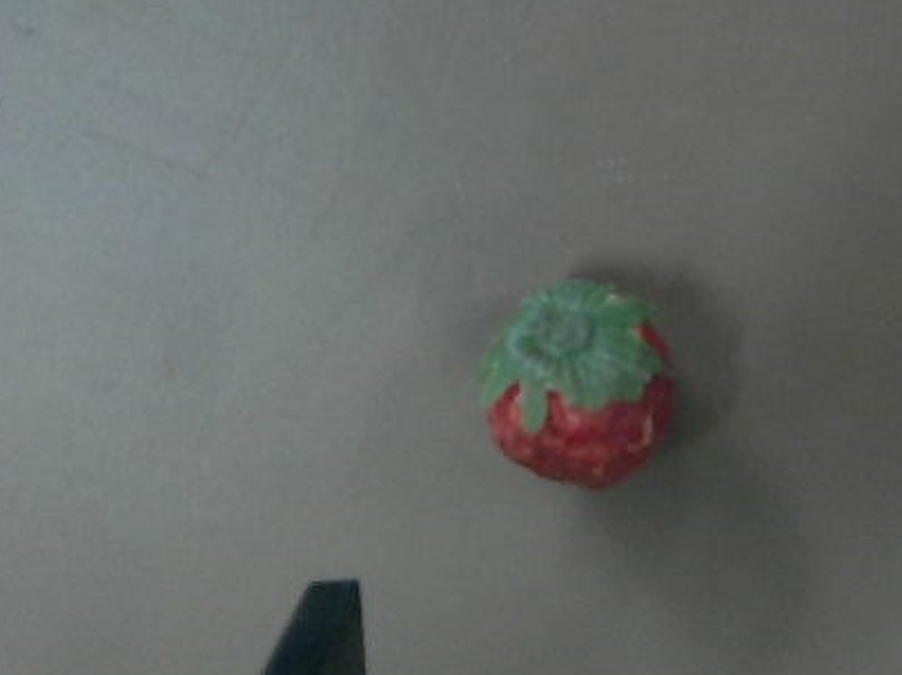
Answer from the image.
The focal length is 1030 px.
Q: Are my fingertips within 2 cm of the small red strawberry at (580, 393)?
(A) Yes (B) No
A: B
